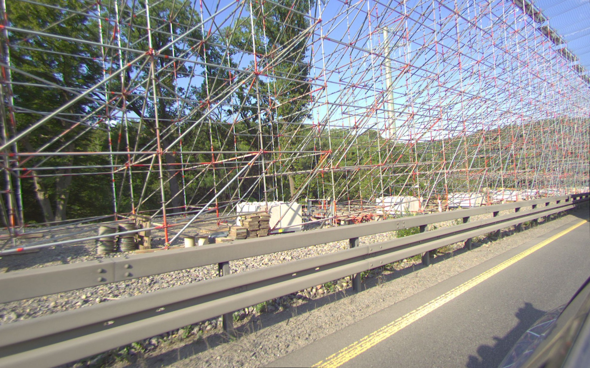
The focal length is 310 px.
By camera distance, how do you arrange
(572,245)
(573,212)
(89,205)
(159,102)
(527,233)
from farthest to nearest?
(89,205) > (573,212) > (527,233) > (572,245) > (159,102)

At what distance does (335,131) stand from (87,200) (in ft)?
73.9

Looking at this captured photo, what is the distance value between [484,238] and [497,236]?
663mm

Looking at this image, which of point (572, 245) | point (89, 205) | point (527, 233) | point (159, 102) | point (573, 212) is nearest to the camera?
point (159, 102)

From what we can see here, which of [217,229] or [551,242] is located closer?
[551,242]

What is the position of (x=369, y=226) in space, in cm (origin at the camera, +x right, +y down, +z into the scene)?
(277, 155, 1079)

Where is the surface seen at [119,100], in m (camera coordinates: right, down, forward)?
(-5.27, -2.38, 9.35)

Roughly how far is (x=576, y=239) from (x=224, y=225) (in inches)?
419

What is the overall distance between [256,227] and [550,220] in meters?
11.4

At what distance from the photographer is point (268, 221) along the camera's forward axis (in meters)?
7.77

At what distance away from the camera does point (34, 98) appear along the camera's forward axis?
67.8ft

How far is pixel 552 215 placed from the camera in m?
11.9

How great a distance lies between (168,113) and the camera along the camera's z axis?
27.5 metres

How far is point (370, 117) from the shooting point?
1081cm

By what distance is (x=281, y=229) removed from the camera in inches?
369

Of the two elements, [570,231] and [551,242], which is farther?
[570,231]

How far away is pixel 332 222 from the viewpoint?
11.0 m

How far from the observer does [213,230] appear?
10002mm

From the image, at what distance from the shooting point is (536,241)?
750 cm

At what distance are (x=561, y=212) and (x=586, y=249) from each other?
8.34 m

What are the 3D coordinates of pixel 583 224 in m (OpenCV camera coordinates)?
(9.83, 1.45, 10.26)

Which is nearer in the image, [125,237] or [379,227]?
[125,237]

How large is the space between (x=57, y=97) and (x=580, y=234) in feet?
90.8
